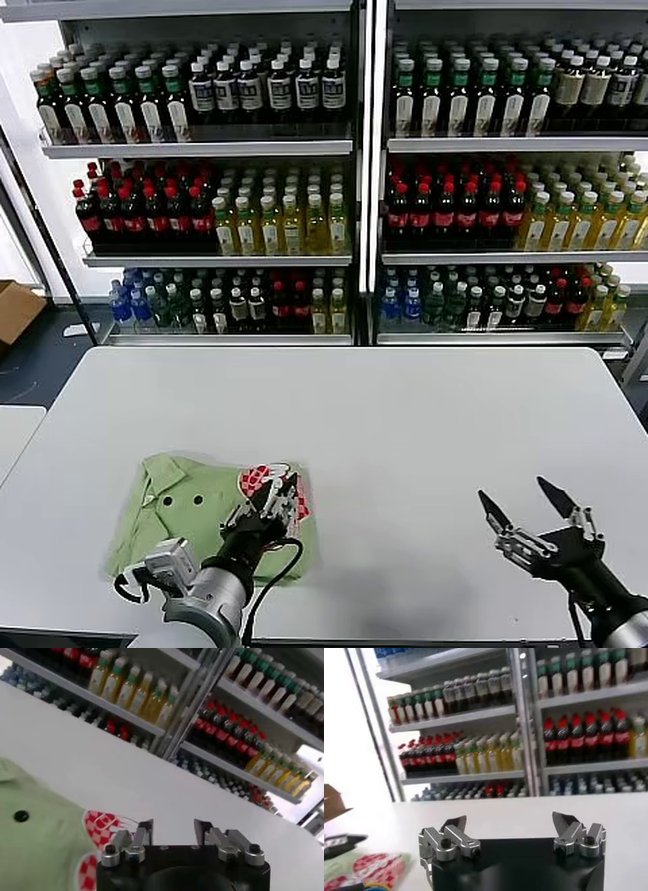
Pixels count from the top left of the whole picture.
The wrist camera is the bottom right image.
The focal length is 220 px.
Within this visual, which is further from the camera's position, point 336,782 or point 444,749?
point 336,782

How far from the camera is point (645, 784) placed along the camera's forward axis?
106.3 centimetres

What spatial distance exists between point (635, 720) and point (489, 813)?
85.4 cm

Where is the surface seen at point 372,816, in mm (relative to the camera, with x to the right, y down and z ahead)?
(-405, 170, 819)

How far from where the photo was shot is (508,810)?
646 mm

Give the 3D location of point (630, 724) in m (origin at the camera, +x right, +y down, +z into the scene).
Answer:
(0.734, -0.229, 1.042)

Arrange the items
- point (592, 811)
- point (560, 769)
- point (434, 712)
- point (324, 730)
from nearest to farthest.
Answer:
point (592, 811) < point (560, 769) < point (434, 712) < point (324, 730)

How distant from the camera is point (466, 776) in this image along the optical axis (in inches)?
52.98

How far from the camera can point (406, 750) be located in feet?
4.979

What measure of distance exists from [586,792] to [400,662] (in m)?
1.356

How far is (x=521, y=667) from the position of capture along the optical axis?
39.12 inches

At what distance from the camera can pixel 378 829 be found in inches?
27.74

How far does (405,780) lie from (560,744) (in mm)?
1047

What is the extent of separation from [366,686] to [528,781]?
1926 millimetres

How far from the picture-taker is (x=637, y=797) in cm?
55.9

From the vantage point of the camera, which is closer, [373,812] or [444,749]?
[373,812]

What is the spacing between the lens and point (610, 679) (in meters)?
1.005

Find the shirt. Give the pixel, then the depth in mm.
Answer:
(364, 869), 483 mm
